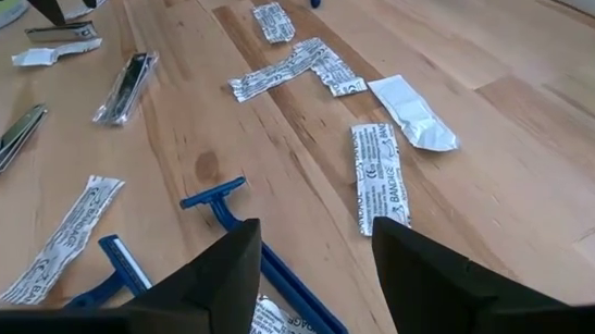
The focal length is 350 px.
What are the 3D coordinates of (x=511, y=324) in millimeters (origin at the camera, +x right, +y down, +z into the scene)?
(31, 23, 51)

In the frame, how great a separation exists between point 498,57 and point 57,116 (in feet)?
1.202

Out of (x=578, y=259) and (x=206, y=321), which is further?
(x=578, y=259)

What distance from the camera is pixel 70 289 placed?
0.623ft

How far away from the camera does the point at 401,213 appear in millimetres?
200

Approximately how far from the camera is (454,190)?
0.686 ft

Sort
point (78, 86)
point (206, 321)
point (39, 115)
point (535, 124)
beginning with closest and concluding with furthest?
point (206, 321) < point (535, 124) < point (39, 115) < point (78, 86)

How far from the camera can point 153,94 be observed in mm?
298

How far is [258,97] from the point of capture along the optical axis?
0.281m

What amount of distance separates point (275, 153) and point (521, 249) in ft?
0.496

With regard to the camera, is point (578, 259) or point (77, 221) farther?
point (77, 221)

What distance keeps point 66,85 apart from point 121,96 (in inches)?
2.77

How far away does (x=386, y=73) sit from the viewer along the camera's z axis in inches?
11.25

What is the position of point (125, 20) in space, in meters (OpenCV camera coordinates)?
(-0.194, -0.166, 0.392)

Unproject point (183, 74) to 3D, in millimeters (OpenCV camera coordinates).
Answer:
(-102, -82, 312)

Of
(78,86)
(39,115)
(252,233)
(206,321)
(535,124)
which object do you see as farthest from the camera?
(78,86)

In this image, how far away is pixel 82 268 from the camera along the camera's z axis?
0.650ft

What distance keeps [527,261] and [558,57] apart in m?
0.188

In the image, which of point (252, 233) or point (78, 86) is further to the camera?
point (78, 86)

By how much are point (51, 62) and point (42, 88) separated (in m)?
0.040

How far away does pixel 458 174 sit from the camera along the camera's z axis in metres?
0.216

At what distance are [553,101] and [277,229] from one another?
21.0cm

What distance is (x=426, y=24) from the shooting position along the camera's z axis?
32.6 cm
